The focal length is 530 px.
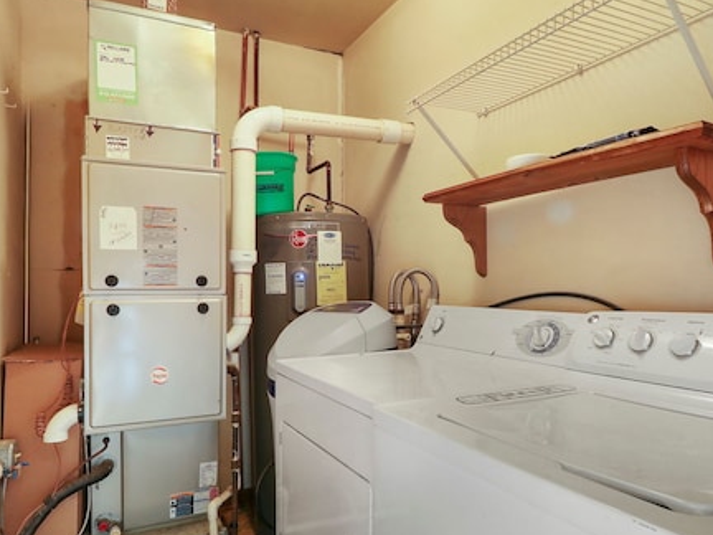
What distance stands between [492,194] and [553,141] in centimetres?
23

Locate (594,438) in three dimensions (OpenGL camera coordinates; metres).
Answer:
(0.35, -0.25, -0.74)

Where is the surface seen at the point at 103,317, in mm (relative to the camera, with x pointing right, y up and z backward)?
(-835, -169, -1787)

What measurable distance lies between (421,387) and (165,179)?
124 centimetres

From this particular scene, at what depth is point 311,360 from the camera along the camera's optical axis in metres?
1.47

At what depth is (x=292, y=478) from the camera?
1.36m

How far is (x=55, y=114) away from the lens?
8.30 ft

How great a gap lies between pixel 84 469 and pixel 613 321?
1.85 m

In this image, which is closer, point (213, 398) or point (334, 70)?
point (213, 398)

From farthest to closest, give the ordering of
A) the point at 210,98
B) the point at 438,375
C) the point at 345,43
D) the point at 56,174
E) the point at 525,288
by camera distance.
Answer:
the point at 345,43 → the point at 56,174 → the point at 210,98 → the point at 525,288 → the point at 438,375

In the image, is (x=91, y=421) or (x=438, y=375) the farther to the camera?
(x=91, y=421)

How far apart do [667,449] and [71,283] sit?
2522 mm

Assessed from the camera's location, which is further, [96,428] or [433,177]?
[433,177]

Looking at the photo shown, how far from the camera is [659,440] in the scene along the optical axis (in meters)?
0.73

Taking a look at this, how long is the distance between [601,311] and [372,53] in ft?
6.41

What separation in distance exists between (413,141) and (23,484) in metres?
1.97

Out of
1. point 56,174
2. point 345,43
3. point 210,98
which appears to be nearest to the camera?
point 210,98

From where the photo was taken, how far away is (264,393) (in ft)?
8.16

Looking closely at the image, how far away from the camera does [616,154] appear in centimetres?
113

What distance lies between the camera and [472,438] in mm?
744

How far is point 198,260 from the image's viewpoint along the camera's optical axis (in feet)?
6.29

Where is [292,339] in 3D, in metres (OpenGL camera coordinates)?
(-0.21, -0.24, -1.79)

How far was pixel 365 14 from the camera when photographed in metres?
2.63
